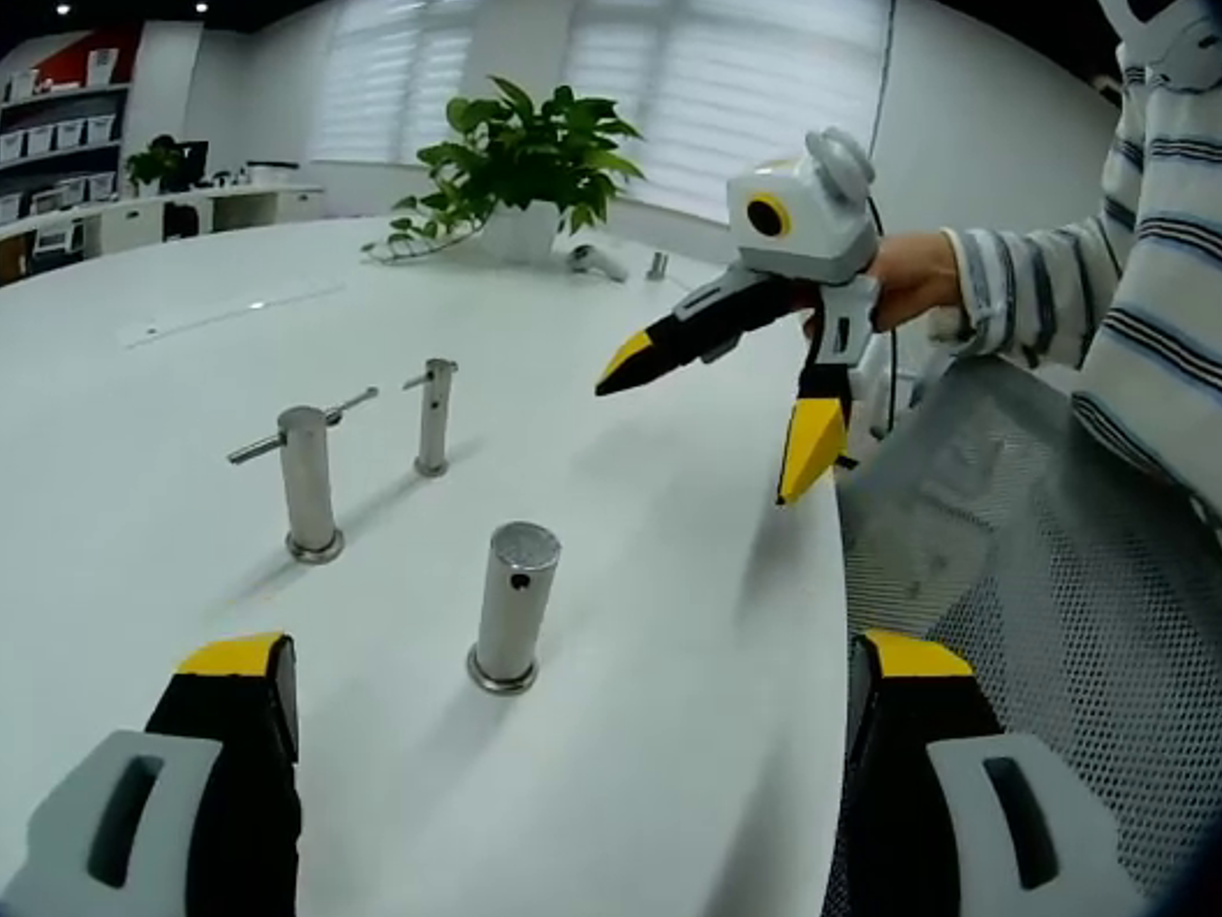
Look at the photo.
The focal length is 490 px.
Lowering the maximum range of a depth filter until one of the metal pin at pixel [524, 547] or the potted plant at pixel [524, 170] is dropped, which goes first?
the potted plant
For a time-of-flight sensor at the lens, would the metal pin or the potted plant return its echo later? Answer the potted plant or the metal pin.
the potted plant
